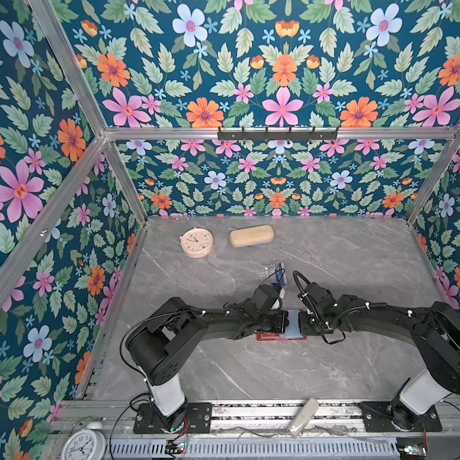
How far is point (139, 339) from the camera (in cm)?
49.1
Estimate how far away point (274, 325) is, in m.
0.821
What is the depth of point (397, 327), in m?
0.530
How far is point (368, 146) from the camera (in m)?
1.007
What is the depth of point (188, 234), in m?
1.135
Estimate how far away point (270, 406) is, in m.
0.787
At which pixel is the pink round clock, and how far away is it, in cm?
(197, 242), 111.6 cm
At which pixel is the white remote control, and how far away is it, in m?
(304, 417), 0.721 m
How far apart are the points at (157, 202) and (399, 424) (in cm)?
114.2
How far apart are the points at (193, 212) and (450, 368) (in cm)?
106.7
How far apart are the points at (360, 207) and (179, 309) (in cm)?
96.7
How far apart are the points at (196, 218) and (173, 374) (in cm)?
85.0
